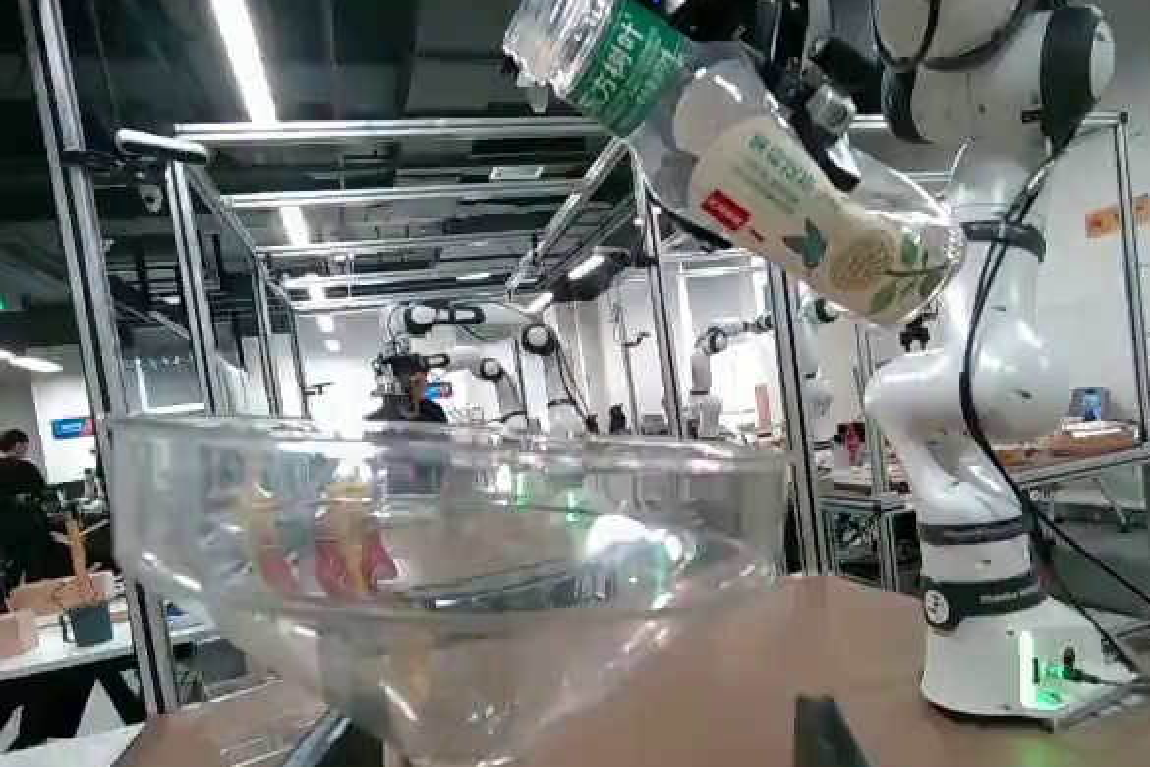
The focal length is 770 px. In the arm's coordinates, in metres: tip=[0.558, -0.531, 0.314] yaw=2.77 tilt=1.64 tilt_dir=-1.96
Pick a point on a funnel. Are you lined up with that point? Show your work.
Funnel: at (443, 571)
Going straight down, the gripper lands at: (592, 708)
Error right in the picture ≈ -0.012 m
Error up in the picture ≈ -0.047 m, after correcting for the viewing angle (in raw pixels, the point is above the landing spot)
Picture right, in the arm's axes = (cos(yaw), sin(yaw)) = (cos(2.77), sin(2.77)) = (-0.932, 0.363)
Picture up, in the arm's axes = (-sin(yaw), cos(yaw)) = (-0.363, -0.932)
Move = error right × picture right + error up × picture up = -0.012 × (-0.932, 0.363) + (-0.047) × (-0.363, -0.932) = (0.028, 0.039) m
Target = tip + move = (0.558, -0.531) + (0.028, 0.039) = (0.586, -0.492) m
Distance to move = √(0.028² + 0.039²) = 0.048 m
Lined up (within 0.02 m)? 0.048 ≥ 0.02, so no
